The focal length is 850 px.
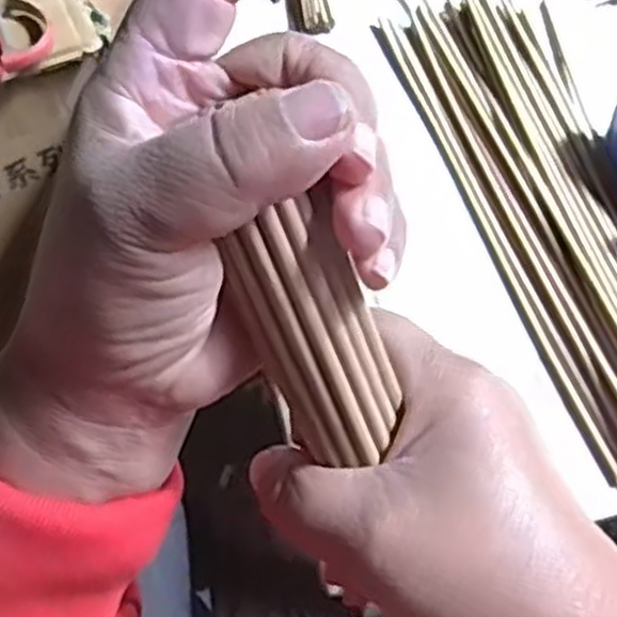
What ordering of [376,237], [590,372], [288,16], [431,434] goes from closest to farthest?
[376,237] < [431,434] < [590,372] < [288,16]

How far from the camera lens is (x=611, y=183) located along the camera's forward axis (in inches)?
20.04

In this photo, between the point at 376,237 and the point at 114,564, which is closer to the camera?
the point at 376,237

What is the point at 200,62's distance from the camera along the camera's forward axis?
0.202 m

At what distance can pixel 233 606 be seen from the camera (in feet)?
2.705

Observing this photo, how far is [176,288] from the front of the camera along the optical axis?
187 millimetres

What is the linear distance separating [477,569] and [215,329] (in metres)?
0.084

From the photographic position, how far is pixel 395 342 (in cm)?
23.0

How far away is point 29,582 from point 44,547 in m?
0.011

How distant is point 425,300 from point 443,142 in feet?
0.366

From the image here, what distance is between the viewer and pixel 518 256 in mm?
497

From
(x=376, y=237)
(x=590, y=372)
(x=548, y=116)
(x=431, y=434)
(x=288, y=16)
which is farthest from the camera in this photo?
(x=288, y=16)

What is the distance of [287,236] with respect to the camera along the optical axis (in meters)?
0.194

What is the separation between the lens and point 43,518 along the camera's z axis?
0.217m

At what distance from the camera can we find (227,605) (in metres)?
0.824

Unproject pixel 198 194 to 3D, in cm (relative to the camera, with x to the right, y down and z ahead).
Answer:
(-2.2, -2.3, 17.0)

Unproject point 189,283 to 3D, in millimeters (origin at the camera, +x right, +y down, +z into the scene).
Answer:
(-26, -6, 188)

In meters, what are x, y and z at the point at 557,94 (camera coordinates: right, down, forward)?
(0.164, -0.142, 0.558)

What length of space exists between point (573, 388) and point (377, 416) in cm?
26.2

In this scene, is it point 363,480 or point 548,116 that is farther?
point 548,116
